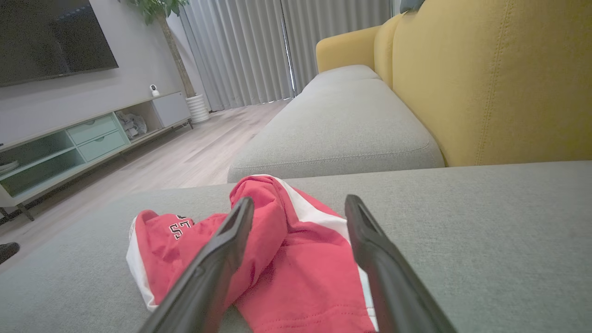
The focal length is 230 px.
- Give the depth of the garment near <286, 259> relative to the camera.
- 0.21 m
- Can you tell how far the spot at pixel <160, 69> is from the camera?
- 2.93 m
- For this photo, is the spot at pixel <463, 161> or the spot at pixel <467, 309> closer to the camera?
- the spot at pixel <467, 309>
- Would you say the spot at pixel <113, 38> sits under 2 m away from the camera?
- no
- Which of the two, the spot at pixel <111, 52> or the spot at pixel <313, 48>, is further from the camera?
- the spot at pixel <313, 48>
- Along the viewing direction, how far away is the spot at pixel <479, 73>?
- 0.38 m
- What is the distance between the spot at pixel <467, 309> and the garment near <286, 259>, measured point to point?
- 0.14 m
